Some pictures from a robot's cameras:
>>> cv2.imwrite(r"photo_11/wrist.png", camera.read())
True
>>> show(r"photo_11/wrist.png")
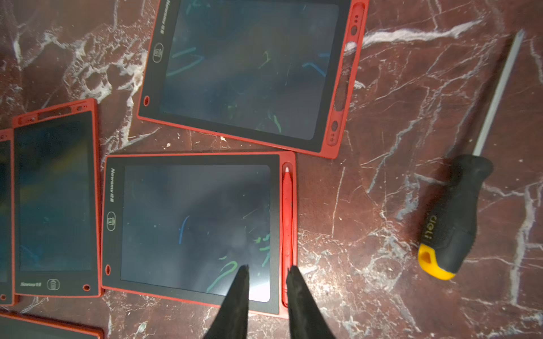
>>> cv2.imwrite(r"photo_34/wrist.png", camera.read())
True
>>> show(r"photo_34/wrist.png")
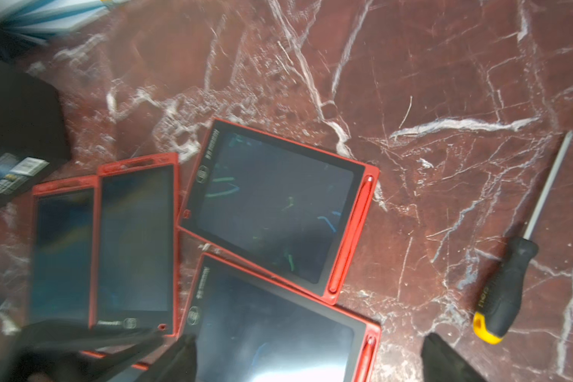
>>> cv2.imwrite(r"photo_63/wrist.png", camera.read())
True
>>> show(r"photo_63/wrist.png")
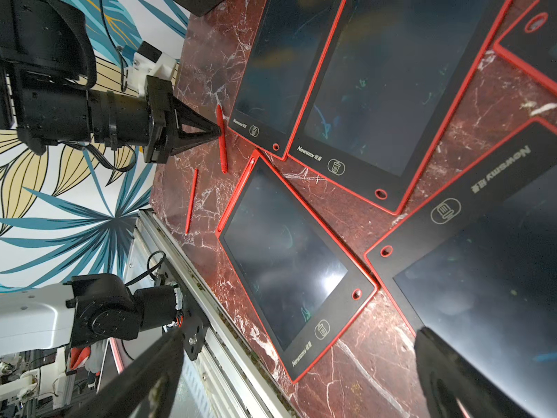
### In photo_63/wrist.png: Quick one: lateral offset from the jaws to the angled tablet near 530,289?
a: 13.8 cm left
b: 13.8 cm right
b: 13.8 cm right

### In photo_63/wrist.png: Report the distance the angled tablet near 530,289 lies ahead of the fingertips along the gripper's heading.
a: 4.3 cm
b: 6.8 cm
a: 4.3 cm

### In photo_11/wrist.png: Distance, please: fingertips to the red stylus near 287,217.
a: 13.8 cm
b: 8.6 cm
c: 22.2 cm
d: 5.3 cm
b: 8.6 cm

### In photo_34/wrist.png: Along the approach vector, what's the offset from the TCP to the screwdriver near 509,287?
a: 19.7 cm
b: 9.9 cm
b: 9.9 cm

